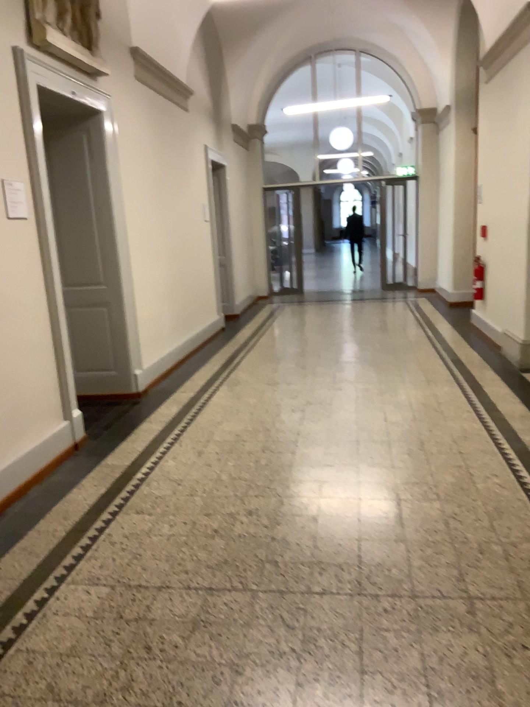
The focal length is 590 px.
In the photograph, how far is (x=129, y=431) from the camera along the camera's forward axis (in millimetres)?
4281

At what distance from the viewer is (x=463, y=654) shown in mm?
1932

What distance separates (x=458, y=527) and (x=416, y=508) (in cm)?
25

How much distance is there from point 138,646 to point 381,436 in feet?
7.30

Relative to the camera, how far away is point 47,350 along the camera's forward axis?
3.67 m

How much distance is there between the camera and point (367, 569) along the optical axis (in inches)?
95.7

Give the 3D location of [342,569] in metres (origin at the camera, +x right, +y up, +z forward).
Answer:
(0.31, -0.90, 2.44)

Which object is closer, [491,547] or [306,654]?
[306,654]

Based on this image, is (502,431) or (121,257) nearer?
(502,431)

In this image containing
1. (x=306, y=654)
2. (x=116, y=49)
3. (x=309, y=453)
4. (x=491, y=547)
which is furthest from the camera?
(x=116, y=49)

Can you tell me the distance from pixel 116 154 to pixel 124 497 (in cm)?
288

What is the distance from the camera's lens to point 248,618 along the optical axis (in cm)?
217

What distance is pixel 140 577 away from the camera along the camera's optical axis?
8.08ft

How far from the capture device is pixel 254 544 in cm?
267

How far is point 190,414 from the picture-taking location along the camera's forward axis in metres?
4.57

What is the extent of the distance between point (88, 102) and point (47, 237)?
4.02ft

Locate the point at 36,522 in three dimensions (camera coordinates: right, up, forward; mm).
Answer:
(-1165, -863, 2994)

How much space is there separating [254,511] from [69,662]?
118 centimetres

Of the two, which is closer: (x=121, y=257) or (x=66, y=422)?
(x=66, y=422)

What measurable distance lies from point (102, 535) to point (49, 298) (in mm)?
1618

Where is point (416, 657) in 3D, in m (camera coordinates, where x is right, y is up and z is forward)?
(0.49, -1.00, 1.93)

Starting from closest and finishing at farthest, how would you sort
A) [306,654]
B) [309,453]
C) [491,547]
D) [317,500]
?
1. [306,654]
2. [491,547]
3. [317,500]
4. [309,453]

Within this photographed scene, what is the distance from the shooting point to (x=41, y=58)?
372cm
